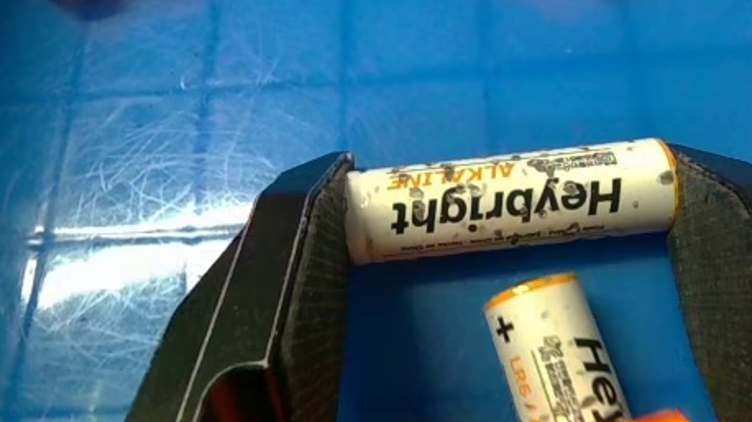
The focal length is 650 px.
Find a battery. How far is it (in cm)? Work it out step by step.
Pixel: (593, 189)
Edge pixels: (347, 218), (675, 182)
Size in pixels = √((675 − 347)² + (218 − 182)²) = 330 px
True size ≈ 4.8 cm
Depth = focal length × true size ÷ size in pixels = 650 × 4.8 ÷ 330 = 9.5 cm
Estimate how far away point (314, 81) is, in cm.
11.5
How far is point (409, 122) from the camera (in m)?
0.111
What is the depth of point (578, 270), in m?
0.101
